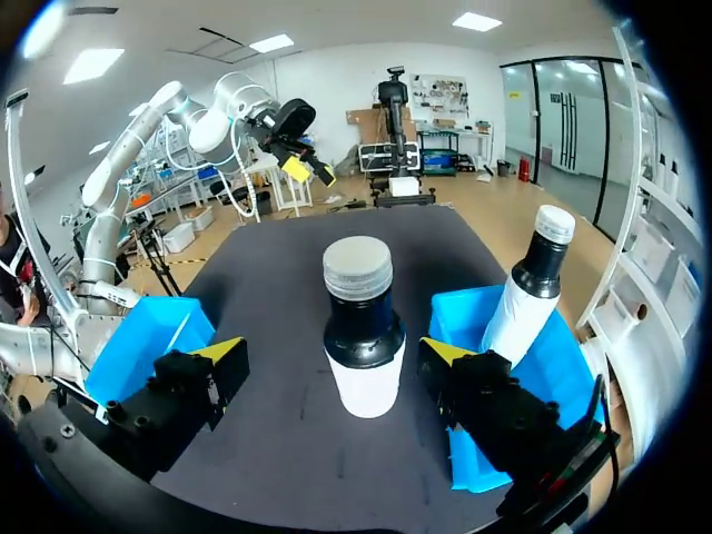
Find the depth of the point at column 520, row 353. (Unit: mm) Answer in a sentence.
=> Relative to the camera, the point at column 520, row 353 sits at a depth of 196 millimetres.
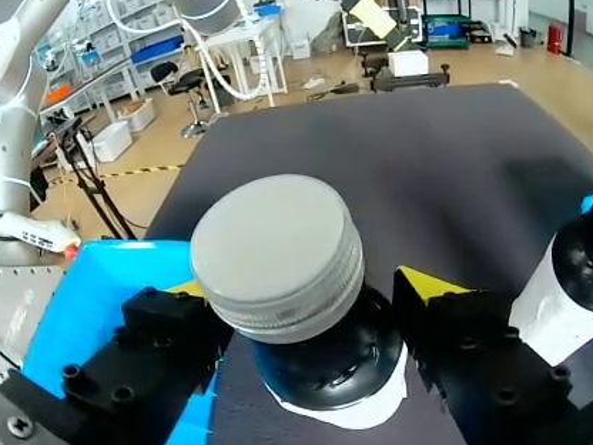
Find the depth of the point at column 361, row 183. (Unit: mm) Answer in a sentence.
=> Relative to the camera, the point at column 361, row 183 sits at a depth of 375 millimetres.
